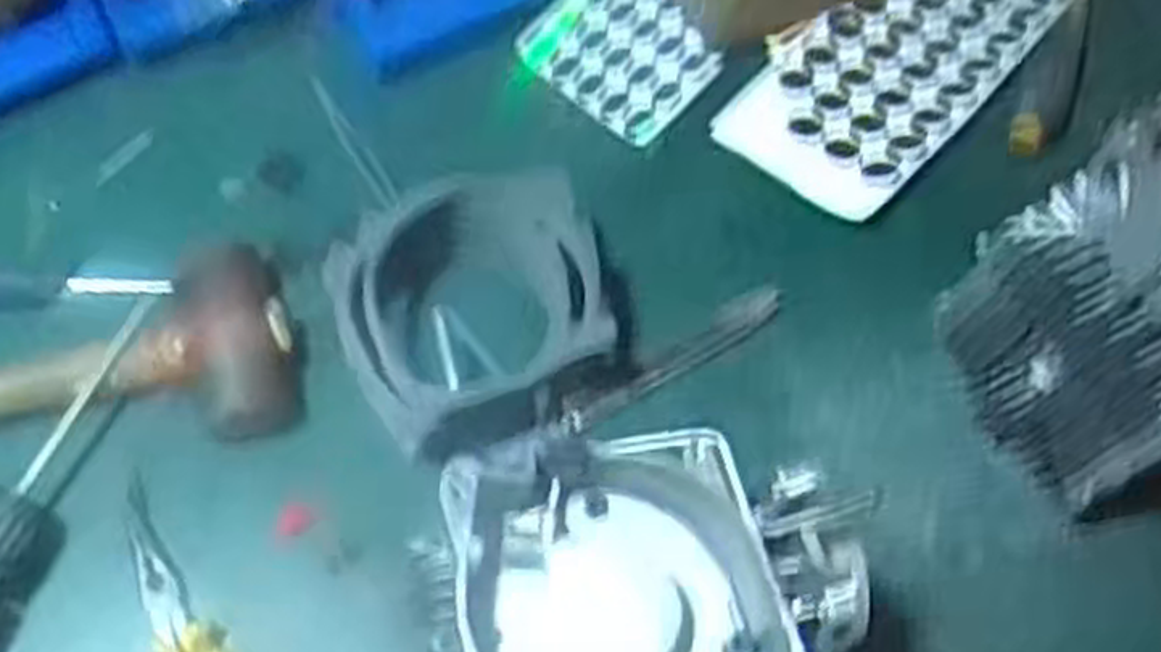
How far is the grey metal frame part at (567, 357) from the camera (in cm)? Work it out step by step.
Endpoints: (347, 365), (601, 232)
True size ≈ 14.5 cm
Apparent size = √((601 - 347)² + (365 - 232)²) = 287 px
Focal length ≈ 1280 px
Distance from the camera = focal length × true size / apparent size = 1280 × 14.5 / 287 = 64.7 cm
